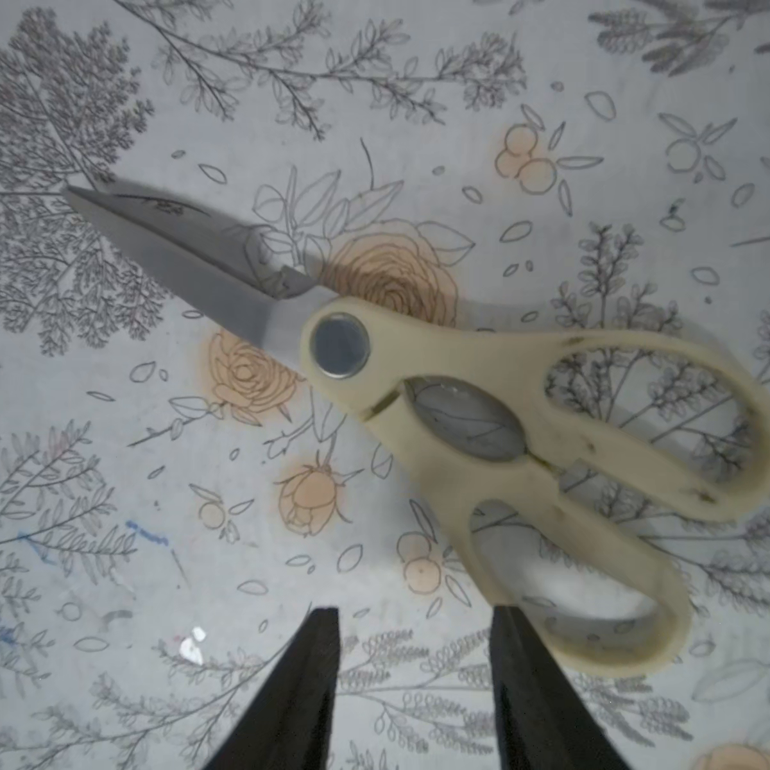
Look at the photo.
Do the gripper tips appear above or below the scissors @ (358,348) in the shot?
The gripper tips appear below the scissors @ (358,348) in the shot.
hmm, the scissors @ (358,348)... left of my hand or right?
Left, as far as I can tell.
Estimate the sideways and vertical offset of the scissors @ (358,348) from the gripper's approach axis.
Shift 15 mm to the left and 46 mm up.
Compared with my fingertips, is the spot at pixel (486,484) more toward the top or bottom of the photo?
The spot at pixel (486,484) is closer to the top edge than the fingertips.
